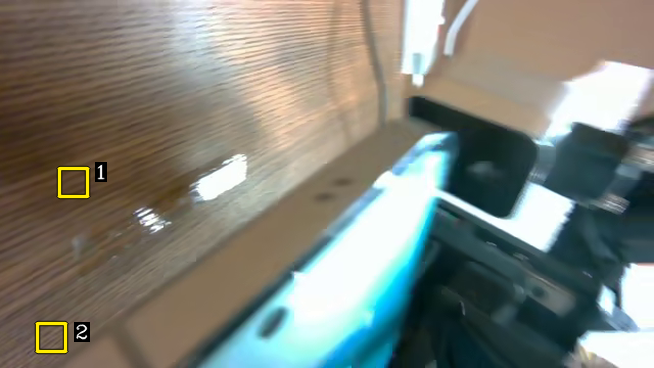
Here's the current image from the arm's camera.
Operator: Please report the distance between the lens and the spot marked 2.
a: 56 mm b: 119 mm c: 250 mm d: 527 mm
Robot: b: 119 mm
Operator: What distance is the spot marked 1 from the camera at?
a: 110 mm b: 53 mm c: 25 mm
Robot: a: 110 mm
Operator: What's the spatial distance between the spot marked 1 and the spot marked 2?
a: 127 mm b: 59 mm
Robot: b: 59 mm
